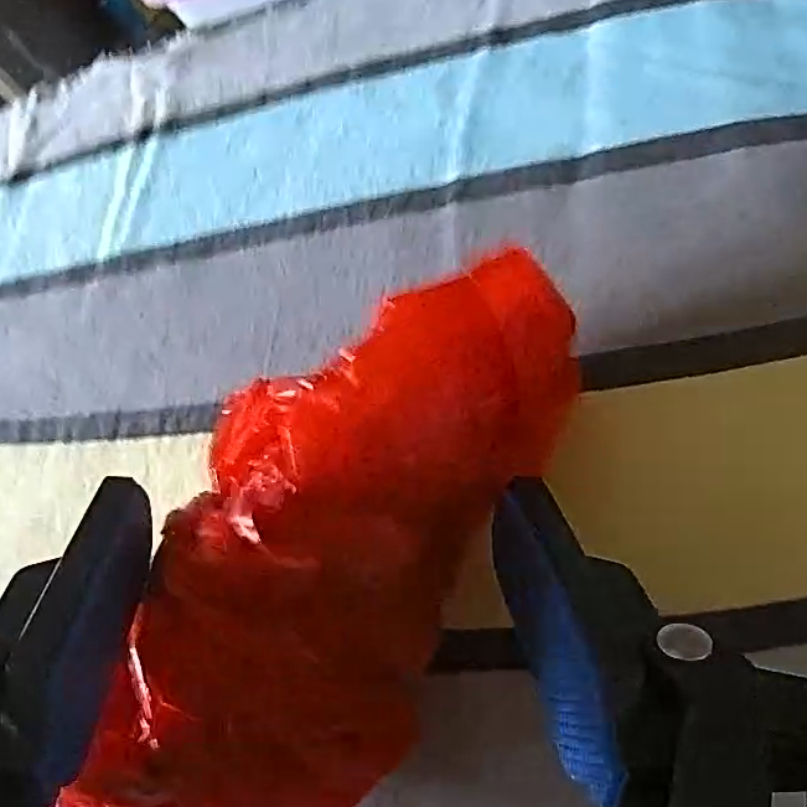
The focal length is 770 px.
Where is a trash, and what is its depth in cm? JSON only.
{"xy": [283, 634], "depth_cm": 9.9}
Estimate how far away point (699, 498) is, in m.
0.118
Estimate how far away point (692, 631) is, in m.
0.076
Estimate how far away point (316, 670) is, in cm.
9.8
